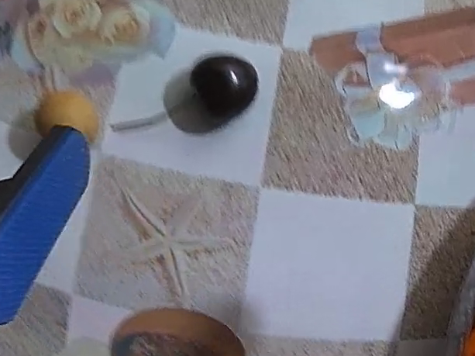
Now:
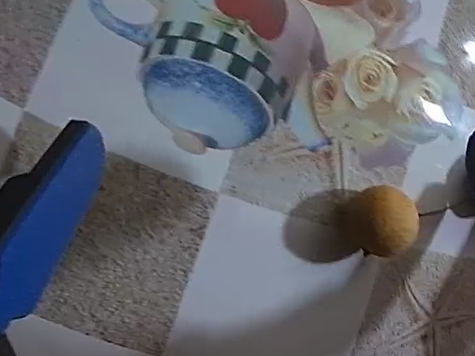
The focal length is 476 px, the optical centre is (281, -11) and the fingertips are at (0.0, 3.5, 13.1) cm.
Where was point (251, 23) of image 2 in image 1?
out of view
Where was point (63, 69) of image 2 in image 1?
out of view
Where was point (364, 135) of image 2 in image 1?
[71, 59]
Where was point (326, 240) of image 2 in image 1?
[31, 142]
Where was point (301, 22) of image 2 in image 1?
out of view
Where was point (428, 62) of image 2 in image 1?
out of view
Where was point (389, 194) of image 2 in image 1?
[57, 93]
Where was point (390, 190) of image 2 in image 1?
[61, 91]
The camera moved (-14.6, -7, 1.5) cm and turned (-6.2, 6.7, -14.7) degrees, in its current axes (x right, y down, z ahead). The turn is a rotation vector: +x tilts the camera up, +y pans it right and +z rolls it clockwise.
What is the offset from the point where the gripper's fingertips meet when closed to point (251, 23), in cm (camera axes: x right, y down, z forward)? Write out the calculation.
Match in image 1: out of view, so can't triangulate
Depth ≈ 16.2 cm
Right of the camera = (x - centre x) * depth / focal length = (251 - 281) * 16.2 / 476 = -1.0 cm
Down from the camera = (y - centre y) * depth / focal length = (23 - (-11)) * 16.2 / 476 = 1.2 cm
Offset = (right, down, depth) - fingertips = (-1.0, 1.2, 16.2) - (0.0, 3.5, 13.1) = (-1.0, -2.3, 3.1) cm
Between the fingers? no
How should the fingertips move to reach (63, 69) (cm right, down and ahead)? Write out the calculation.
Match in image 1: out of view, so can't triangulate
Depth ≈ 13.5 cm
Right of the camera ≈ -6.8 cm
Down from the camera ≈ 2.5 cm
Offset = (right, down, depth) - fingertips = (-6.8, 2.5, 13.5) - (0.0, 3.5, 13.1) = (-6.8, -1.0, 0.4) cm
Between the fingers? no
